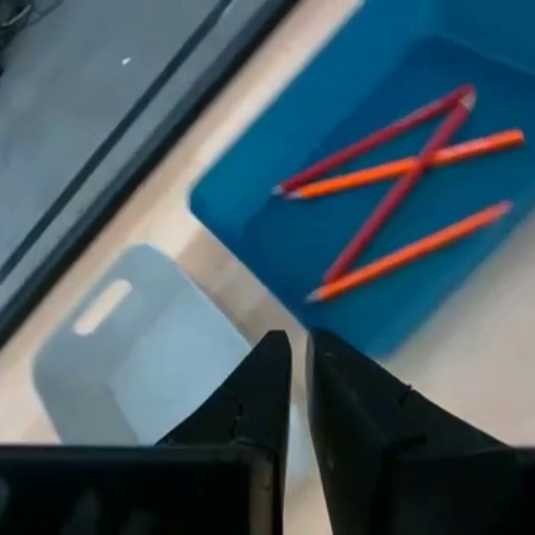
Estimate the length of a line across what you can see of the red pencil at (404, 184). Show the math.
True size ~ 17.4 cm
Edges: (328, 282), (475, 94)
Size in the image = sqrt((475 - 328)**2 + (282 - 94)**2) = 239 px
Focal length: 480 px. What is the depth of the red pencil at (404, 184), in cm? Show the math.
Depth = focal length * true size / size in the image = 480 * 17.4 / 239 = 34.9 cm
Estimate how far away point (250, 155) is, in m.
0.377
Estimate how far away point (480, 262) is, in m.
0.313
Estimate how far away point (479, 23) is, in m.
0.351
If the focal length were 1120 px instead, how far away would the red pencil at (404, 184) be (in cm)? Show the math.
Depth = focal length * true size / size in the image = 1120 * 17.4 / 239 = 81.5 cm
